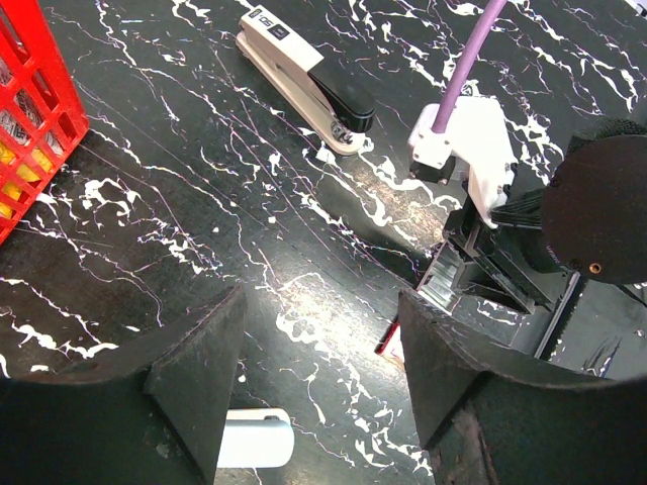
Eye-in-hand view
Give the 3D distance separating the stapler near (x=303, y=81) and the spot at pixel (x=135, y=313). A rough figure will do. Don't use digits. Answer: twenty-four centimetres
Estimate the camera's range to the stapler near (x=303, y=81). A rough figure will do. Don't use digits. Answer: thirty-four centimetres
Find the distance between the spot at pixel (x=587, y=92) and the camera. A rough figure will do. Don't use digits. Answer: forty-six centimetres
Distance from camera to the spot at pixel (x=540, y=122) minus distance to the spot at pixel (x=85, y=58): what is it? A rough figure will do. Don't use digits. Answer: ten centimetres
